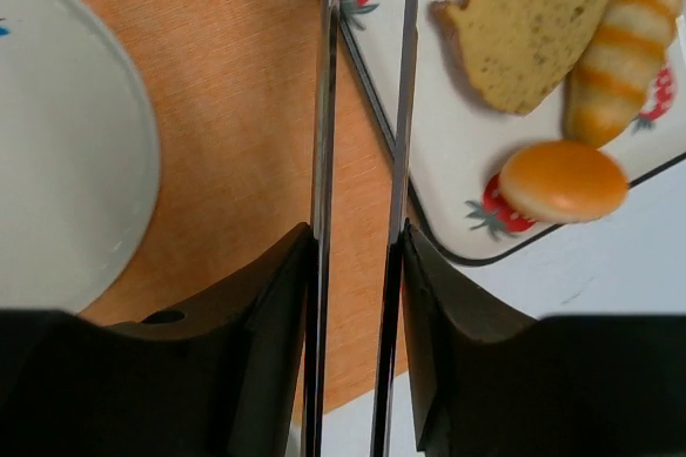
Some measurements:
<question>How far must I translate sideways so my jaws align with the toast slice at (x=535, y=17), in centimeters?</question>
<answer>right 10 centimetres</answer>
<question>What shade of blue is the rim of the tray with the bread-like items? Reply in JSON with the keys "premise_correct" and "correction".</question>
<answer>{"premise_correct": false, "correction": "The tray's rim is dark, close to black, not blue."}</answer>
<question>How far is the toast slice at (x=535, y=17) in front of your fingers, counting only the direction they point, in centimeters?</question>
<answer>18 centimetres</answer>
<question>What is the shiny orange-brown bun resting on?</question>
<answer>It is resting on the white tray with the strawberry pattern.</answer>
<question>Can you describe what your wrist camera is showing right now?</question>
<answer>I'm looking down past my two gripper fingers at a wood-coloured surface with a pale area beside it. On the right is a white, dark-rimmed tray with a strawberry pattern, holding bread-like items. Part of a round, pale plate or dish shows on the left.</answer>
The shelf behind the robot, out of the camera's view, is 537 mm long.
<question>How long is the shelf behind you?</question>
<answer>The shelf behind me is 537 mm long.</answer>
